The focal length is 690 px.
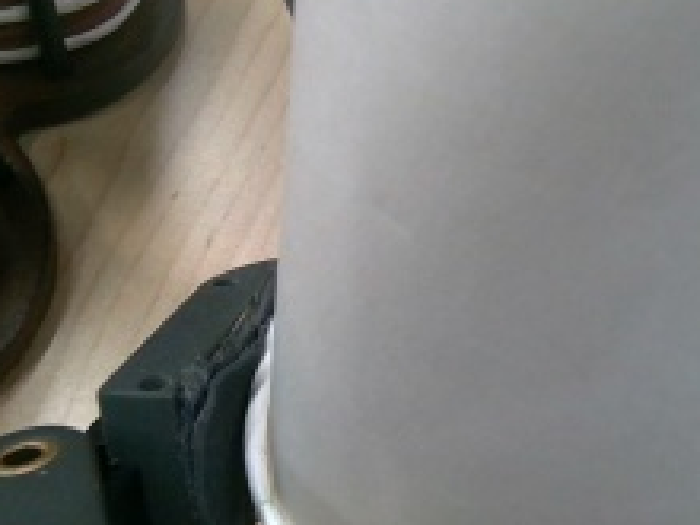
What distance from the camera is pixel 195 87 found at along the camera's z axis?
0.230m

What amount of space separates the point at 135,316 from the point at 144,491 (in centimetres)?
12.7

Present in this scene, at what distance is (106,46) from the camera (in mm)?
214

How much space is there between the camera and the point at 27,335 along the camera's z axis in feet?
0.586

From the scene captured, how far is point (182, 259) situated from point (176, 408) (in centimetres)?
13.7

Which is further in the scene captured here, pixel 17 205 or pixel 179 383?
pixel 17 205

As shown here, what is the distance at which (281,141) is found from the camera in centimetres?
22.4

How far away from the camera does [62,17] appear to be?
19.9cm

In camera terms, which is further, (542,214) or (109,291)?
(109,291)

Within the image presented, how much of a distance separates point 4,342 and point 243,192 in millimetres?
74

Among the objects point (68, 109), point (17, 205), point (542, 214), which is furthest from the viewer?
point (68, 109)

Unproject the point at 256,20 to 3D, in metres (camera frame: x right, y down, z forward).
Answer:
(-0.031, -0.082, 0.248)

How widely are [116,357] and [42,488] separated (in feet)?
0.419

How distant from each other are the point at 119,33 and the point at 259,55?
0.145 ft

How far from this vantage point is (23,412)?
174 millimetres

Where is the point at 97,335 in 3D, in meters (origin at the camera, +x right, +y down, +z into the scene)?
(-0.063, 0.019, 0.186)

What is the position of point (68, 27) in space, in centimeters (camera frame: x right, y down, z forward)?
(-7.4, -6.3, 20.2)

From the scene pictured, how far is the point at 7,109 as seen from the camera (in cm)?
20.2

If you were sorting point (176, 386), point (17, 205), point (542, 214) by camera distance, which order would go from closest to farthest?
point (542, 214)
point (176, 386)
point (17, 205)

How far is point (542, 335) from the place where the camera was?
4.9cm

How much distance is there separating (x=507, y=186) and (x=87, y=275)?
0.551 ft

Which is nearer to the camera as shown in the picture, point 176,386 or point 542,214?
point 542,214

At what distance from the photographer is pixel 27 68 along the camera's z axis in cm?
20.7
